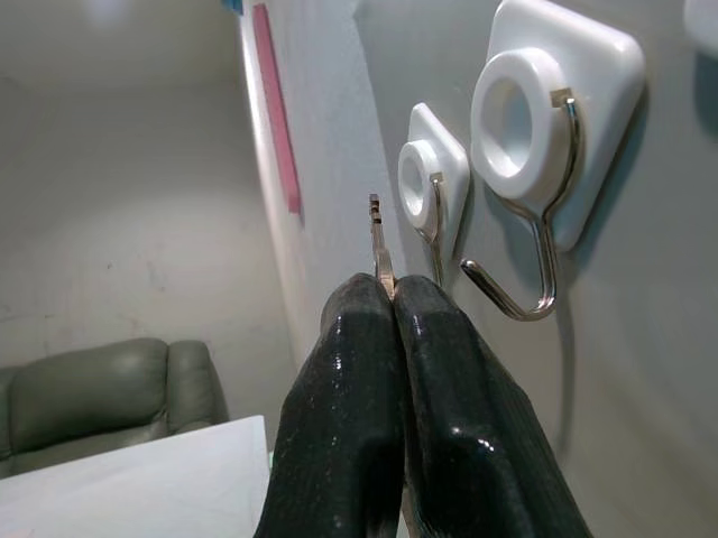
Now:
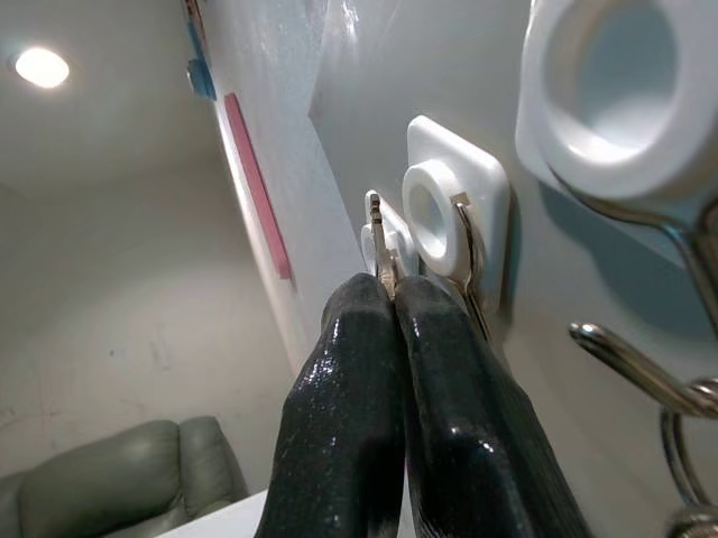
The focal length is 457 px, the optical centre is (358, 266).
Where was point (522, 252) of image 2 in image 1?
[635, 170]
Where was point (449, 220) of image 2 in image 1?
[543, 121]
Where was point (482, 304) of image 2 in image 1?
[558, 234]
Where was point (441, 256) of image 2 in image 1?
[514, 174]
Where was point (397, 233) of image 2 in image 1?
[447, 155]
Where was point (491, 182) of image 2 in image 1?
[618, 69]
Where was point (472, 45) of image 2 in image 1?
out of view
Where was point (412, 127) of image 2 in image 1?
[504, 5]
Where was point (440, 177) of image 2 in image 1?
[540, 66]
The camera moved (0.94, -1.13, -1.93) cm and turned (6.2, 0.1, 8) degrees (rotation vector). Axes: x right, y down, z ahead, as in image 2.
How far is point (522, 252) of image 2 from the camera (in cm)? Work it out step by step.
In image 1: (635, 170)
Lens distortion: small
With the camera's turn undone = (635, 170) rotated by (-6.2, -0.1, -8) degrees = (616, 184)
Shift in x = 616 - 522 = 94 px
Pixels from centre = 616 - 358 = 258 px
Depth = (focal length * move right - pixels from centre * move ahead) / shift = (457 * 0.94 - 258 * (-1.93)) / 94 = (429.58 - (-497.94)) / 94 = 927.52 / 94 = 9.9 cm
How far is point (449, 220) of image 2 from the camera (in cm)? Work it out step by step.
In image 1: (543, 121)
Lens distortion: small
With the camera's turn undone = (543, 121) rotated by (-6.2, -0.1, -8) degrees = (519, 151)
Shift in x = 519 - 449 = 70 px
Pixels from centre = 519 - 358 = 161 px
Depth = (focal length * move right - pixels from centre * move ahead) / shift = (457 * 0.94 - 161 * (-1.93)) / 70 = (429.58 - (-310.73)) / 70 = 740.31 / 70 = 10.6 cm
